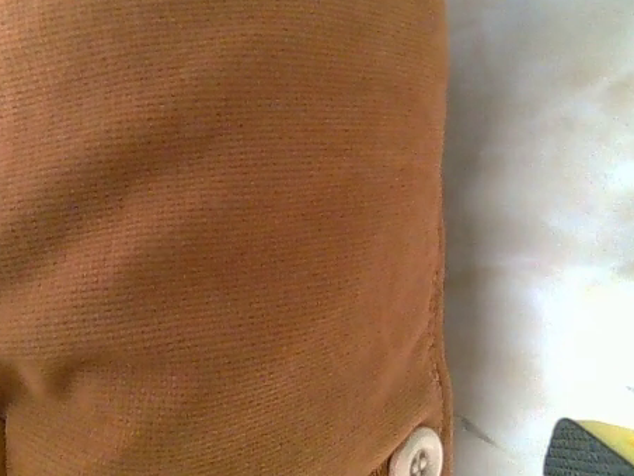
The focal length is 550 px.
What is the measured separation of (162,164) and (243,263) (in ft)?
0.061

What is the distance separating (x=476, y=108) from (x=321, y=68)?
0.074 metres

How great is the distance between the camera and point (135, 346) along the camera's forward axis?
0.252ft

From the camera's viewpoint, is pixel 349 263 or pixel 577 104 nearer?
pixel 349 263

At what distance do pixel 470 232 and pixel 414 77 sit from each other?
67 mm

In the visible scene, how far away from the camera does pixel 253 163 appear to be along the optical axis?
81mm

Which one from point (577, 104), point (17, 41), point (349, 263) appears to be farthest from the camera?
point (577, 104)

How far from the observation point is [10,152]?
0.234ft

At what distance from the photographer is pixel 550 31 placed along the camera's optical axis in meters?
0.128

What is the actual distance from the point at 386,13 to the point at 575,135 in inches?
2.44

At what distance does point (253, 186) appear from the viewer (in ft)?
0.266

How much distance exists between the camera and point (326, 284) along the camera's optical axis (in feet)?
0.297

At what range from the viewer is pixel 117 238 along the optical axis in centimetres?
7.5

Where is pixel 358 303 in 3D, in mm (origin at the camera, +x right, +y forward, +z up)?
(7, 96, -11)

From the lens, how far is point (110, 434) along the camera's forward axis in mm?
78

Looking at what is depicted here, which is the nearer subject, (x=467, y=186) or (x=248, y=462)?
(x=248, y=462)

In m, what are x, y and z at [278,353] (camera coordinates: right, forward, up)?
(-0.006, 0.087, -0.018)

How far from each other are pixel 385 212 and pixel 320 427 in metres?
0.038

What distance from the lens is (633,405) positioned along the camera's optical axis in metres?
0.130

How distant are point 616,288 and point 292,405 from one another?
3.27 inches

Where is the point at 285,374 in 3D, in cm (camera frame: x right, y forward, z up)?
(-0.5, 8.8, -2.2)

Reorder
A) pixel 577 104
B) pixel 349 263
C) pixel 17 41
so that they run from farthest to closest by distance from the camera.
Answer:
pixel 577 104
pixel 349 263
pixel 17 41
